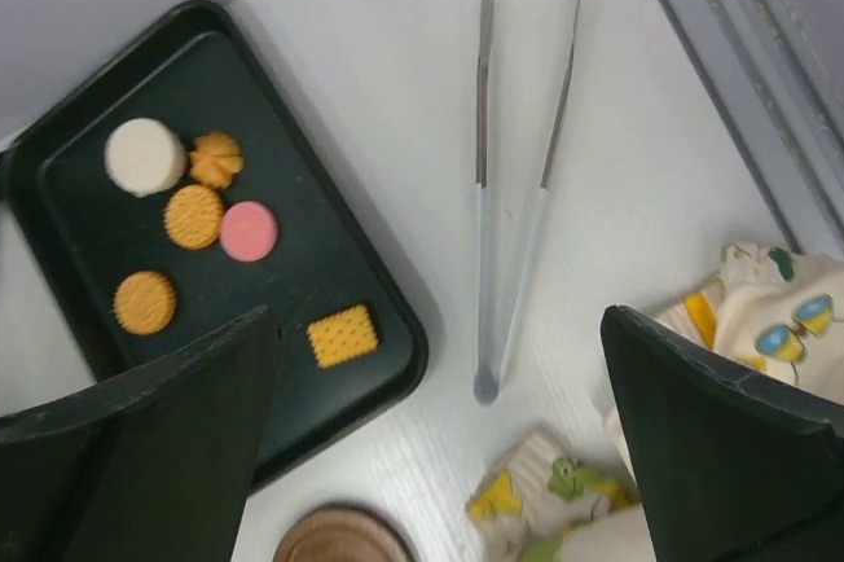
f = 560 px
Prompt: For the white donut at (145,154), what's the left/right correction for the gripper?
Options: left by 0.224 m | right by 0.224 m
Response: left by 0.224 m

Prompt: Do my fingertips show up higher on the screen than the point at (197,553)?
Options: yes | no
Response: yes

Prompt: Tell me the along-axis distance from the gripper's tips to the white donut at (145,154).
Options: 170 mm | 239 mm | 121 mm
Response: 239 mm

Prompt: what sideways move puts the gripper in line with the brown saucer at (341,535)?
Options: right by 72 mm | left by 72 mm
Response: left by 72 mm

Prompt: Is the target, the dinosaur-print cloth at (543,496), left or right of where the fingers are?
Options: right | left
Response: right

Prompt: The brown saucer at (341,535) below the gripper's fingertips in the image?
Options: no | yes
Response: yes

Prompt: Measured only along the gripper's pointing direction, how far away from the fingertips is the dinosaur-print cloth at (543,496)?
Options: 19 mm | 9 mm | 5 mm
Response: 19 mm

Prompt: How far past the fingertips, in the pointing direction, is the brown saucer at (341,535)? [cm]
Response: 1.2 cm

